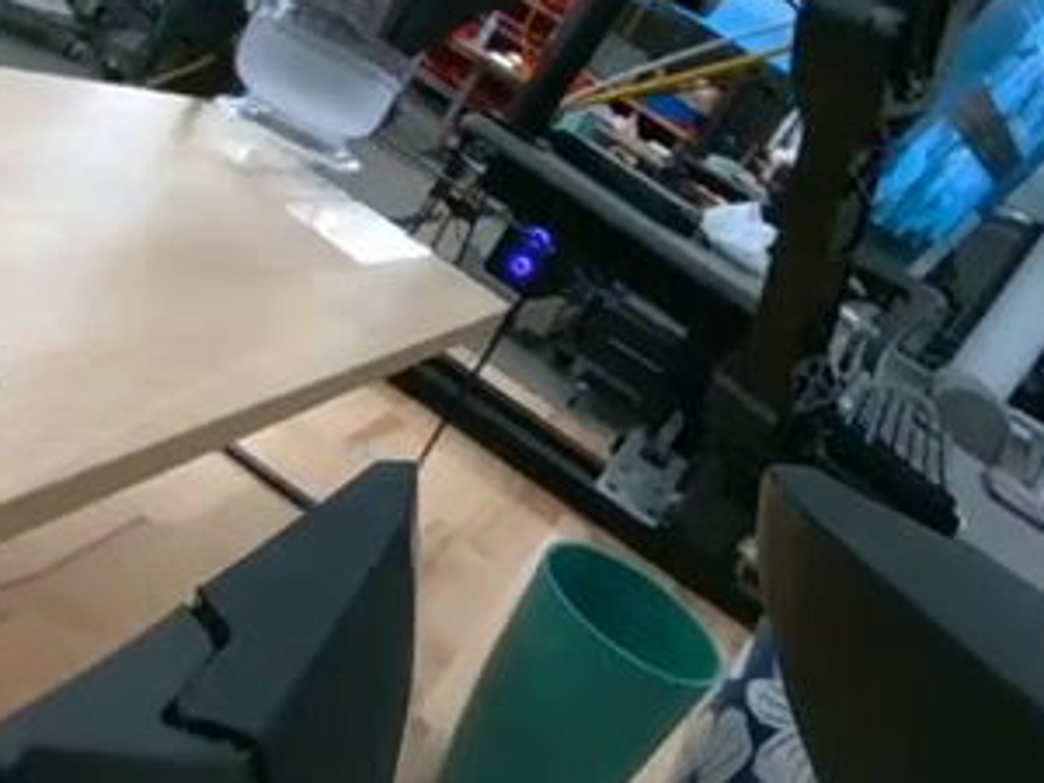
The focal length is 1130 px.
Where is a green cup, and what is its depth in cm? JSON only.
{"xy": [600, 669], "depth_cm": 40.2}
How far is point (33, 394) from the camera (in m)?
0.250
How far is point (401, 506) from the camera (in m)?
0.094
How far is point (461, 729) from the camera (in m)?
0.445
